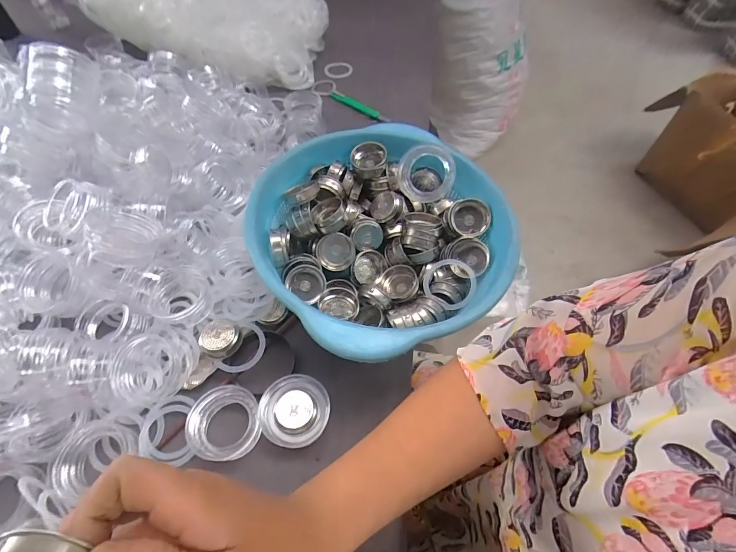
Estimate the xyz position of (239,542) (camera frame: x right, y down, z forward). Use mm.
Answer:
(-56, 117, 163)

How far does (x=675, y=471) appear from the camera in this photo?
0.612 ft

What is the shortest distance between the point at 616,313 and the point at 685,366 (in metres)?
0.044

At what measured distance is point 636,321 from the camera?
0.222 metres

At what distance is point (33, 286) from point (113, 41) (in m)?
0.683

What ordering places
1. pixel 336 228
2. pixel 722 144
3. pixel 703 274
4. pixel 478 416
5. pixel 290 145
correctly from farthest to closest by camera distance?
1. pixel 722 144
2. pixel 290 145
3. pixel 336 228
4. pixel 478 416
5. pixel 703 274

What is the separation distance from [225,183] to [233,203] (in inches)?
1.97

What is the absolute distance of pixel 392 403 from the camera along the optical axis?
15.85 inches

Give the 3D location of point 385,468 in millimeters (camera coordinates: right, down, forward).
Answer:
(10, 111, 214)

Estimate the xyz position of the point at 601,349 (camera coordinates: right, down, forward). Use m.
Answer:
(0.146, 0.046, 0.232)

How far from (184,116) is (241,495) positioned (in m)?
0.498

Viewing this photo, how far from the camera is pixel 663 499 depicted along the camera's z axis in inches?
7.27

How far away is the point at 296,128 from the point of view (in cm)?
57.1

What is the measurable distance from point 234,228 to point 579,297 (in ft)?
1.295

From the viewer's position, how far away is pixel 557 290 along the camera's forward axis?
4.527ft

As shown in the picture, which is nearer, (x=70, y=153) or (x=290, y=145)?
(x=70, y=153)

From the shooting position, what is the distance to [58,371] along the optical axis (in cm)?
34.4

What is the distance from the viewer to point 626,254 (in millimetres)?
1420

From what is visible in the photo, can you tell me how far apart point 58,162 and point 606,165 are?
6.419 ft

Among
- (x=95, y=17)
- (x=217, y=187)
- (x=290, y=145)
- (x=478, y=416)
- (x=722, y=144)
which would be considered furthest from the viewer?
(x=722, y=144)

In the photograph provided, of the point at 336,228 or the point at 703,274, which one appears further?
the point at 336,228

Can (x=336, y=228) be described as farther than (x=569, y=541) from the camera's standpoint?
Yes

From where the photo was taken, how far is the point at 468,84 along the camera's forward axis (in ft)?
4.941
